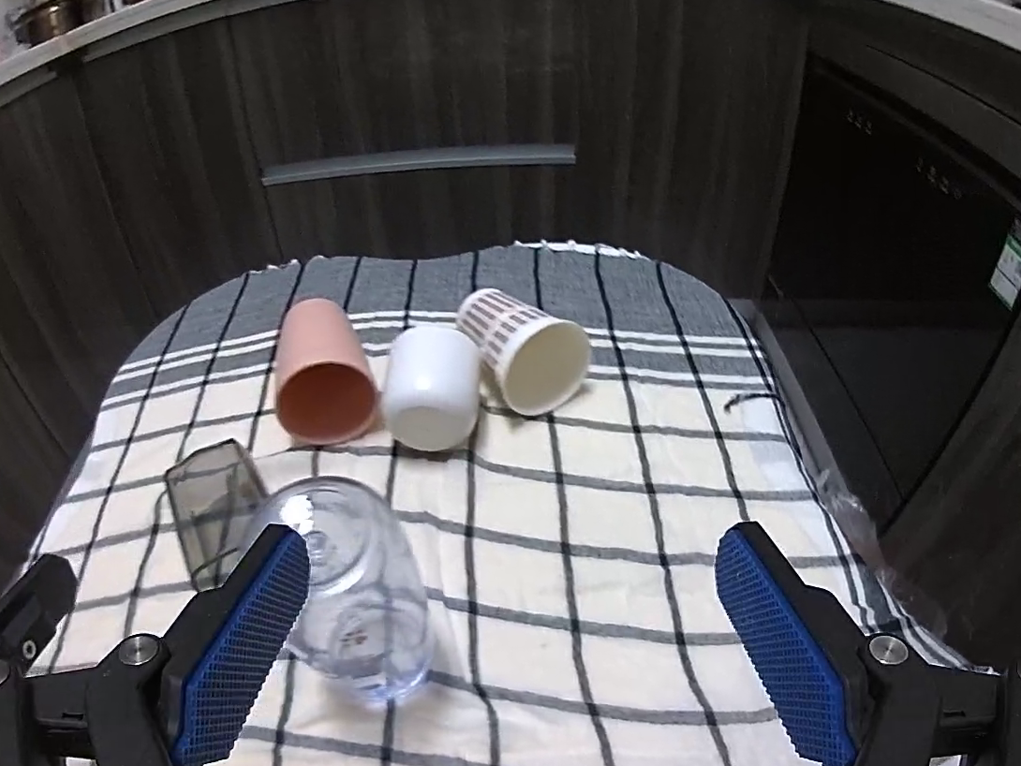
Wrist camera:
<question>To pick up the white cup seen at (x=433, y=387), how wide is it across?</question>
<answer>Around 2.4 in, I'd say.</answer>
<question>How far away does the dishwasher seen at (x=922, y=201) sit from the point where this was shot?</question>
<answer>Maybe 22.2 in.</answer>
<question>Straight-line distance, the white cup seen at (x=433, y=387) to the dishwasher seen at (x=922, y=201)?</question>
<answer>roughly 25.1 in</answer>
